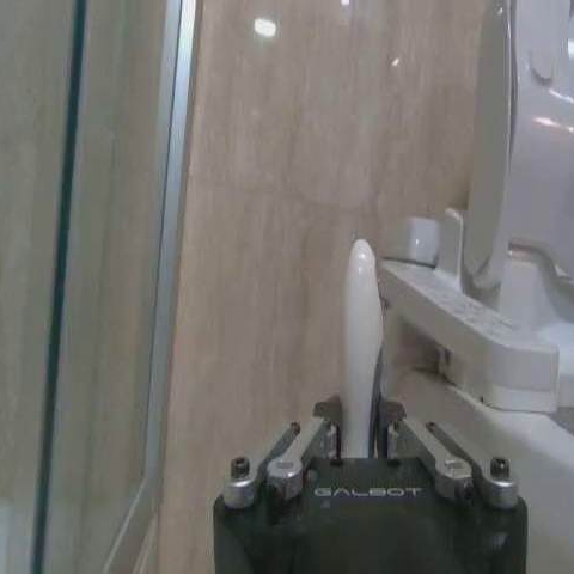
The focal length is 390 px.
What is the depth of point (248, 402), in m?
0.758
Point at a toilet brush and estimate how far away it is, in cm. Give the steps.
Location: (361, 346)
Endpoints: (343, 348), (380, 349)
Apparent size = sqrt((380 - 343)^2 + (349 - 348)^2) = 37 px
Physical size ≈ 1.8 cm
Depth = focal length * physical size / apparent size = 390 * 1.8 / 37 = 19.0 cm
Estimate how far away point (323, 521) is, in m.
0.115
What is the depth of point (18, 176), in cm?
26.3
